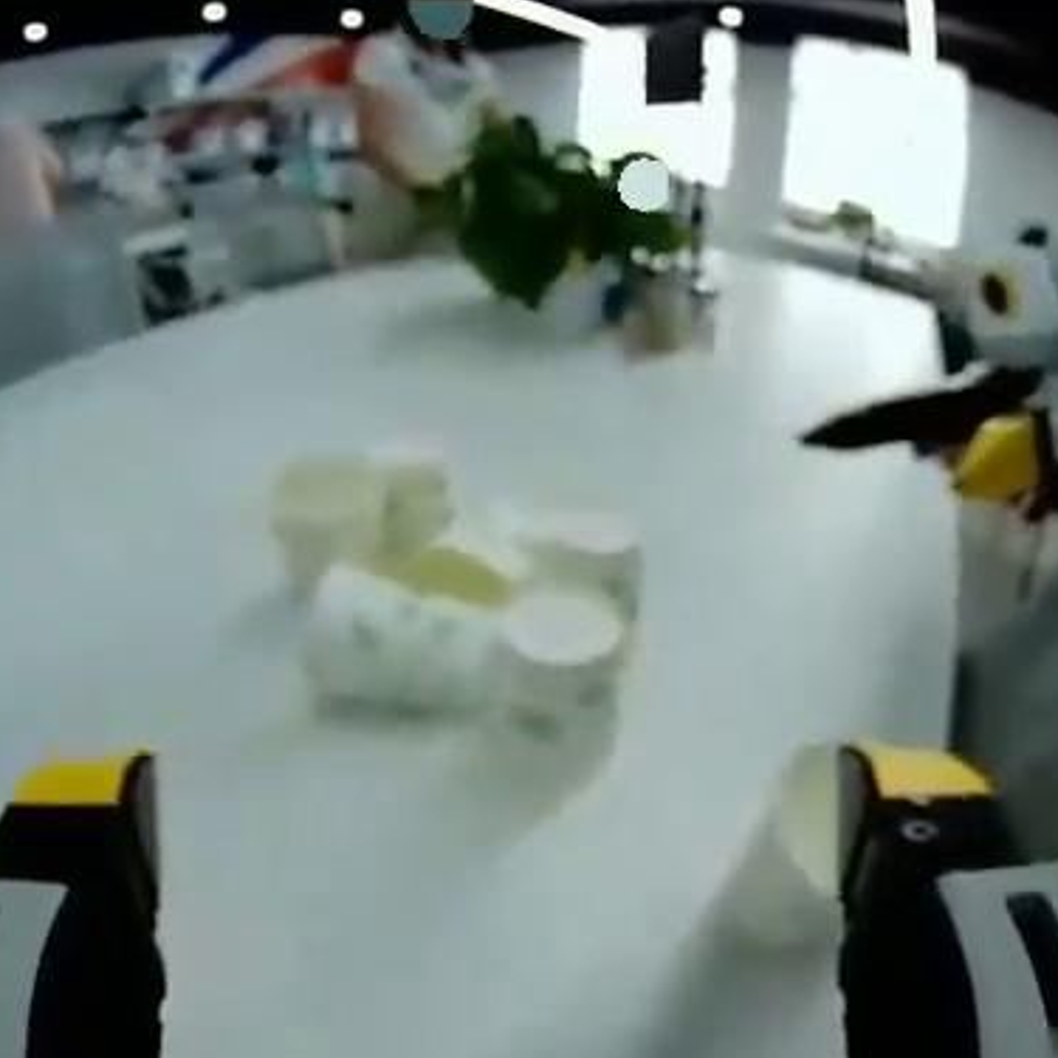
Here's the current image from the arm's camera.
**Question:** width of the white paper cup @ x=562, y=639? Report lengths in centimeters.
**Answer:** Approximately 4.9 cm

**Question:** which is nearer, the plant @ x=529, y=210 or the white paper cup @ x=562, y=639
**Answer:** The white paper cup

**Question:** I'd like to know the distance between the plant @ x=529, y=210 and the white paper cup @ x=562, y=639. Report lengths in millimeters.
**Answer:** Approximately 596 mm

